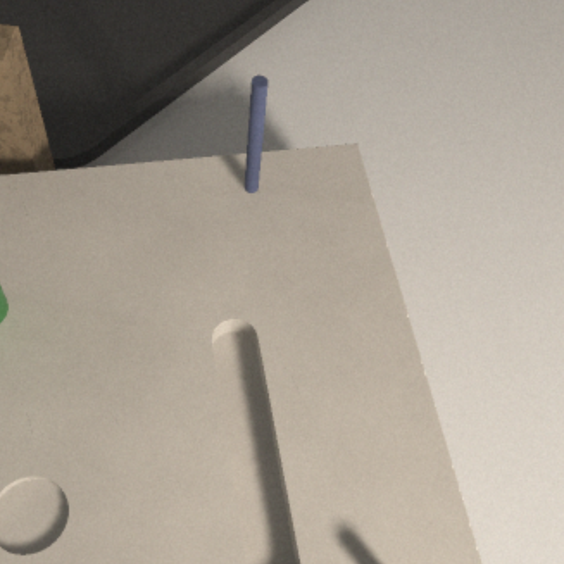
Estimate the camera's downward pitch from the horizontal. About 59 degrees
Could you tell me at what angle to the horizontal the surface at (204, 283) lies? About 0 degrees
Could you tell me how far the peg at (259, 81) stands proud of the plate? About 0.064 m
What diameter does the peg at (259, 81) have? About 0.006 m
